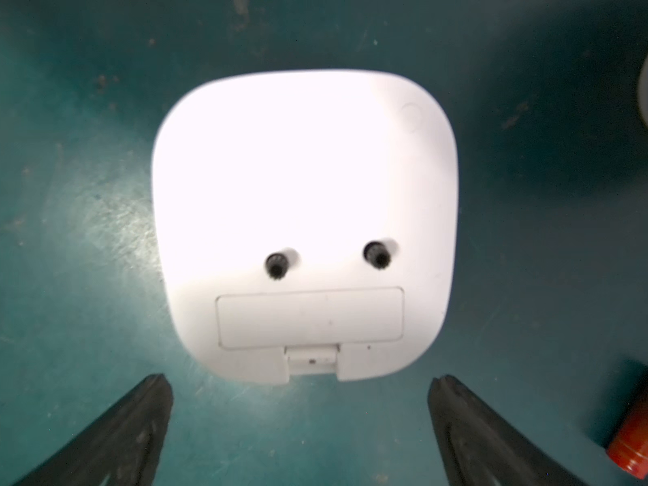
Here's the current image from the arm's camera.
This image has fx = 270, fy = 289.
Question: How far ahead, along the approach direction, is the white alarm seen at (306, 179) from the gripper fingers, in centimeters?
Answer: 1.8 cm.

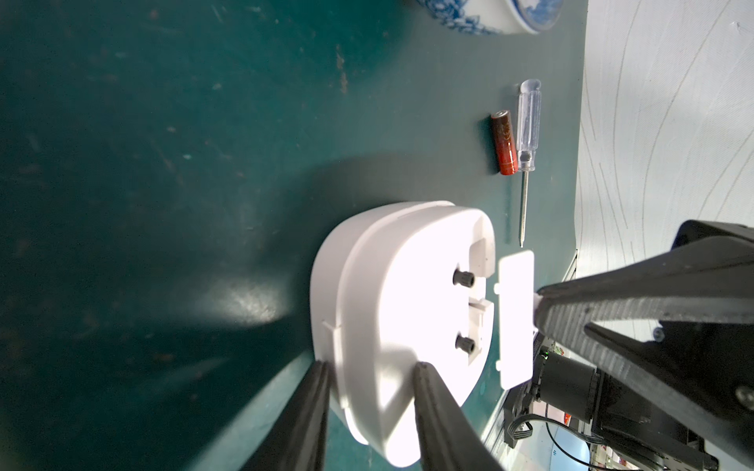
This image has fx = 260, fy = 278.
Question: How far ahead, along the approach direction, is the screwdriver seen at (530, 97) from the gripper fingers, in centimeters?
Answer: 19.8 cm.

